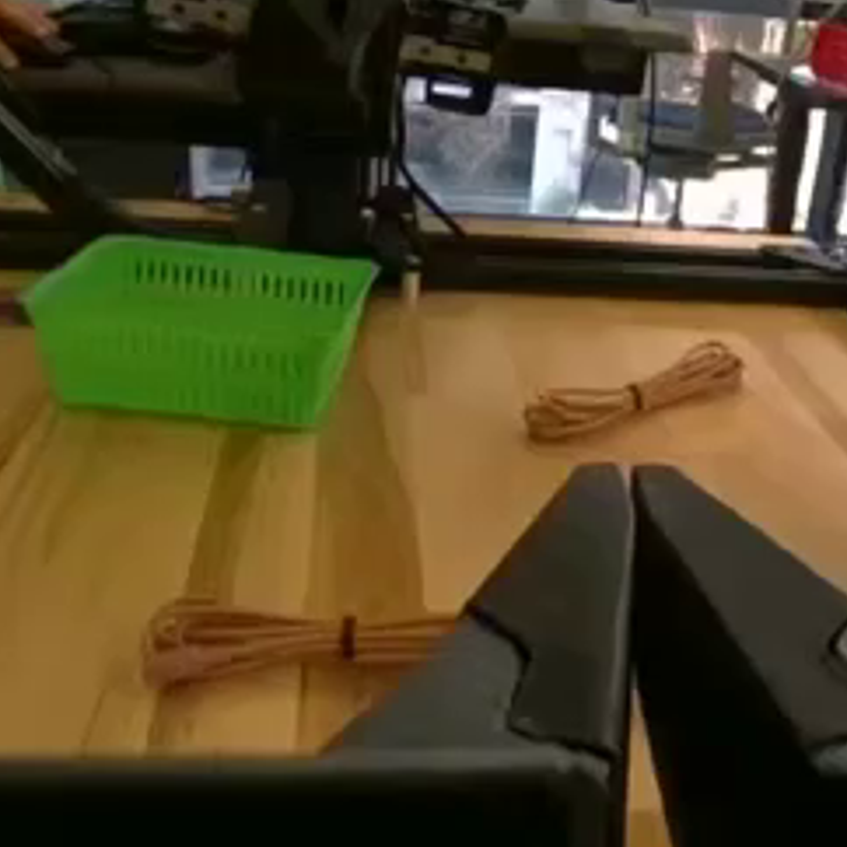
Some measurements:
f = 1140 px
If a hook dragged the green basket at (187,330) horizontally until it reached the nearer side edge of the picture, would it move right or left? Answer: left
If you push the green basket at (187,330) toward the centre of the photo, on which side of it are you, right or left? Answer: left
